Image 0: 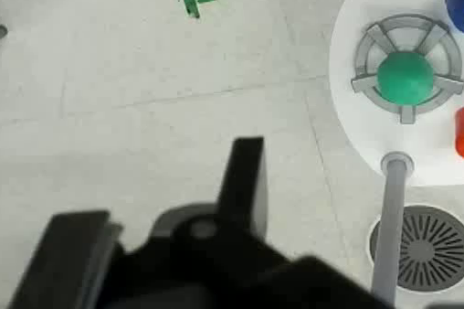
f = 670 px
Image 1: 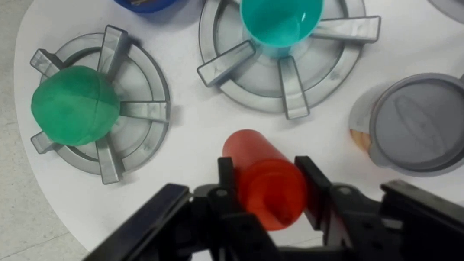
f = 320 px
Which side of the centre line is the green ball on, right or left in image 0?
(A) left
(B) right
(B) right
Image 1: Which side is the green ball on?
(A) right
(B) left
(B) left
